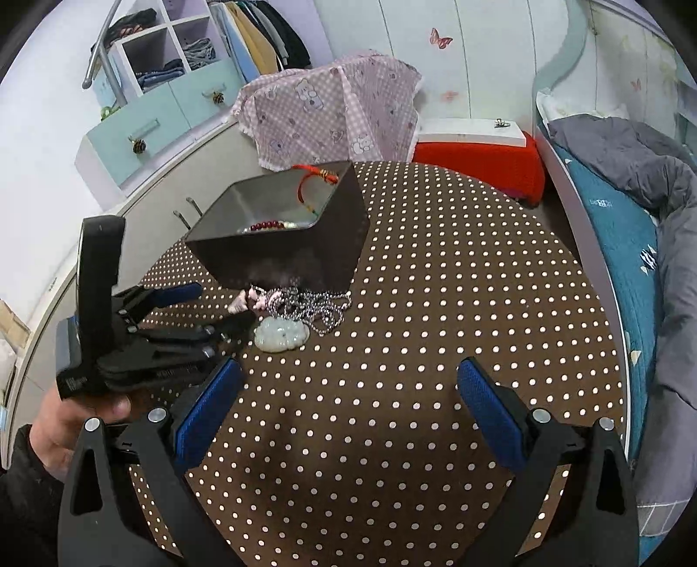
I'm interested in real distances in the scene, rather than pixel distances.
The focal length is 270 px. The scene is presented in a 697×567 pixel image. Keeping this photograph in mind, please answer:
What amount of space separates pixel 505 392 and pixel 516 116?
1640mm

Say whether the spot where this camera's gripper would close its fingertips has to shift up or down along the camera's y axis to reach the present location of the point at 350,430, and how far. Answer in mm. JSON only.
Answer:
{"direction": "down", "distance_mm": 48}

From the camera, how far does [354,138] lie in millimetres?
801

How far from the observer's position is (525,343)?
0.465 ft

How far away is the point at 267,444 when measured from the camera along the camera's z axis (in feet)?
0.473

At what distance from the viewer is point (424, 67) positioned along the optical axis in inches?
41.86

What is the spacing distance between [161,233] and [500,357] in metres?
0.899

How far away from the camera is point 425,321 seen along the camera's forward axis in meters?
0.174

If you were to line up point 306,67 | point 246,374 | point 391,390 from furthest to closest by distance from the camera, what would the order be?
point 306,67 > point 246,374 > point 391,390

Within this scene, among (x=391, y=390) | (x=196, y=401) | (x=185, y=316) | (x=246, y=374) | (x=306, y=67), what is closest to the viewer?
(x=196, y=401)

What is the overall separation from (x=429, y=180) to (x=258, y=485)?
0.319 meters

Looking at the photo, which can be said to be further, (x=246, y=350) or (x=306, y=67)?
(x=306, y=67)

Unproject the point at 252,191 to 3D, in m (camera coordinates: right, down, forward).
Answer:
(-0.100, -0.098, 0.261)

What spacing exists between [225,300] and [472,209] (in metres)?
0.254

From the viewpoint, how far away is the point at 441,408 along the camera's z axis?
134mm

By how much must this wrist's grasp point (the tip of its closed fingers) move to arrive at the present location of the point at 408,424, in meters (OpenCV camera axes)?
(0.033, 0.042, 0.004)

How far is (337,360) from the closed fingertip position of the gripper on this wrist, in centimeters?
4.7

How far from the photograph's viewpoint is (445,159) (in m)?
1.156

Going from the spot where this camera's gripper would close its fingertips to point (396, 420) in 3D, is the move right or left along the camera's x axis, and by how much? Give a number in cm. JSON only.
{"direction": "right", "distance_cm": 2.7}

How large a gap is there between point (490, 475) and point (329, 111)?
3.274 feet

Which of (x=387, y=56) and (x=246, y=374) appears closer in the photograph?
(x=246, y=374)

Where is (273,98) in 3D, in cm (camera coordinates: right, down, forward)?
(-28.1, -70.5, 81.8)

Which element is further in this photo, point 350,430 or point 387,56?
point 387,56

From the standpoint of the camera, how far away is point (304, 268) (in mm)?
192

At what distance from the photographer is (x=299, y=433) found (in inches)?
5.72

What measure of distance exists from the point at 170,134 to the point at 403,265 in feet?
3.265

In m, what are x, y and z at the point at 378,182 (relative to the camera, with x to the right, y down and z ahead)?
(0.036, -0.120, 0.301)
